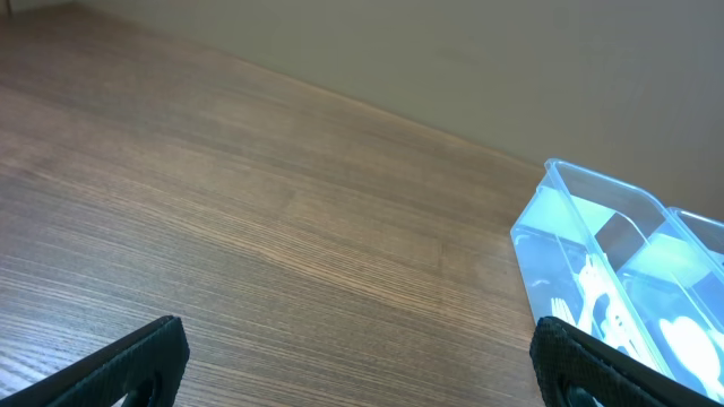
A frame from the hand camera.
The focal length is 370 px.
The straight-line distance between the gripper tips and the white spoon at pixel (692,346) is four hundred seventeen millimetres.
